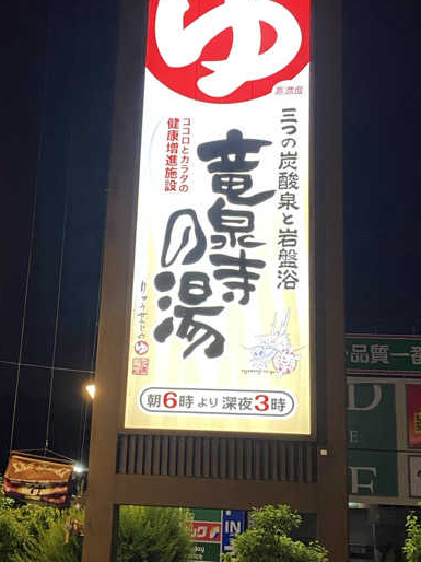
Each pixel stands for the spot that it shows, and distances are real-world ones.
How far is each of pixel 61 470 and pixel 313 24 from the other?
12.1 m

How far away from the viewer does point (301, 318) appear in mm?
17409

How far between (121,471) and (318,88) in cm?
955

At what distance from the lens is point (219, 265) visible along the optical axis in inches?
698

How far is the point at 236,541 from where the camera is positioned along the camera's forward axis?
10.9m

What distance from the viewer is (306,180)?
707 inches

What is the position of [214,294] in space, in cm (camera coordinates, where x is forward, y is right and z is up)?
(1756, 9, -27)

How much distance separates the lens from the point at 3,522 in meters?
20.4

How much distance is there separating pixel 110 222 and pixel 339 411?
6.44 meters

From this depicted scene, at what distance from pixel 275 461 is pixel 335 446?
125 cm

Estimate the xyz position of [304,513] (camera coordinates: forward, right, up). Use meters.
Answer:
(16.81, 1.87, -4.61)

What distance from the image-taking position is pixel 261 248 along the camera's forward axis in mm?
17730

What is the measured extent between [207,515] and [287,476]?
9.06 meters

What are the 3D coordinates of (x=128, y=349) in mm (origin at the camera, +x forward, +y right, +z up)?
(17593, -1762, -1444)

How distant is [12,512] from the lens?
2151 cm

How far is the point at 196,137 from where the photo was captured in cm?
1857

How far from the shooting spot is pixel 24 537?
21.2 metres

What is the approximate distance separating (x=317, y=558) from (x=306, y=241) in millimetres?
8246
